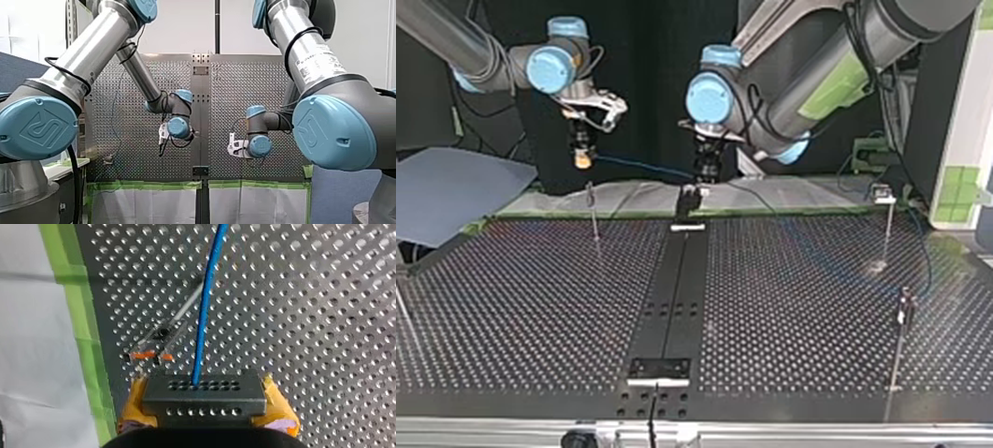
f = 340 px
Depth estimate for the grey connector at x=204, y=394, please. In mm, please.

about 114 millimeters

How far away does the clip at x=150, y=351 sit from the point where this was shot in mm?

about 270 millimeters

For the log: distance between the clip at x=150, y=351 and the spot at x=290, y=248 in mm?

about 182 millimeters

